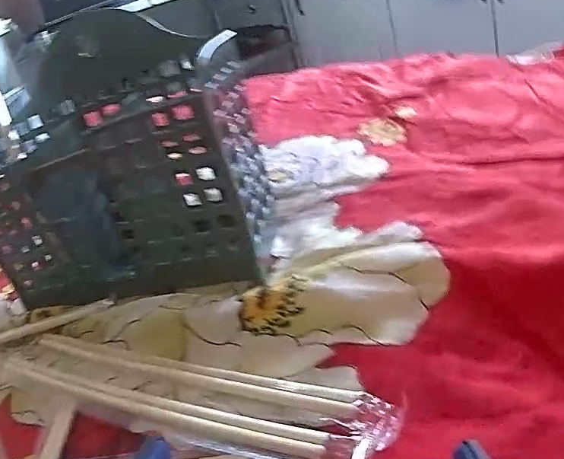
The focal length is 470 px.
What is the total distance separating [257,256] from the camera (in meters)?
0.238

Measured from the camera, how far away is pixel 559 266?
180 mm

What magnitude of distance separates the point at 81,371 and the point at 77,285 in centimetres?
6.3

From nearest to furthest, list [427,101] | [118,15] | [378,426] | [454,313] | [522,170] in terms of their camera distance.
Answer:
[378,426] → [454,313] → [118,15] → [522,170] → [427,101]

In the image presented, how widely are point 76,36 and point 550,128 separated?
0.328 metres

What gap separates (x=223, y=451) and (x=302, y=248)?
124 mm

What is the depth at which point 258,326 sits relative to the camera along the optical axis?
8.04 inches

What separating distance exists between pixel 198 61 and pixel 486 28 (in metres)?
1.743

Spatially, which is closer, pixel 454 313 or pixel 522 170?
pixel 454 313

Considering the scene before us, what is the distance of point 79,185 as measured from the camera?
22.4cm

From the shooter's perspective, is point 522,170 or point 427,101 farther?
point 427,101

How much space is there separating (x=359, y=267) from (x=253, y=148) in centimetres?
9.6

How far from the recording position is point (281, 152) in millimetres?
370

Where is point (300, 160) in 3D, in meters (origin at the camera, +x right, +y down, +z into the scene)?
(0.013, -0.051, 0.347)

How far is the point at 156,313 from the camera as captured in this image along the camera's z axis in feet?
0.730

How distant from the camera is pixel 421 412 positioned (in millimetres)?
152

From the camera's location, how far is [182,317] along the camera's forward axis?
215mm

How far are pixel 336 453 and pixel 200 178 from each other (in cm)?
13.4

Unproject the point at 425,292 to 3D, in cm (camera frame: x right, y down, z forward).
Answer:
(6.1, 2.6, 19.2)

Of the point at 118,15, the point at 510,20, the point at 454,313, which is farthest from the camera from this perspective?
the point at 510,20

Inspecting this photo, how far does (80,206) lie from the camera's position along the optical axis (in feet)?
0.761

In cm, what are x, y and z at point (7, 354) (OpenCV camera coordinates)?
(-17.6, 6.9, 25.2)

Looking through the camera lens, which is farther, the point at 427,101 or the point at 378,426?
the point at 427,101
